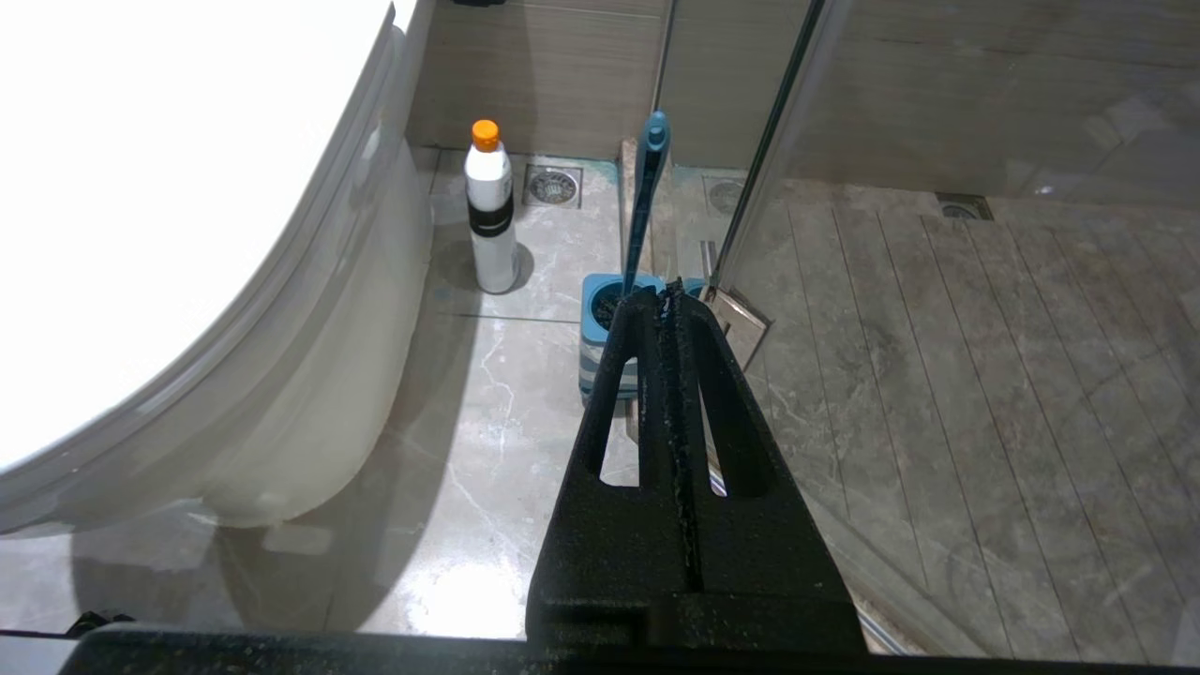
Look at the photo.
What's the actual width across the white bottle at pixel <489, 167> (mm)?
58 mm

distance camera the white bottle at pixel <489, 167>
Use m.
0.739 m

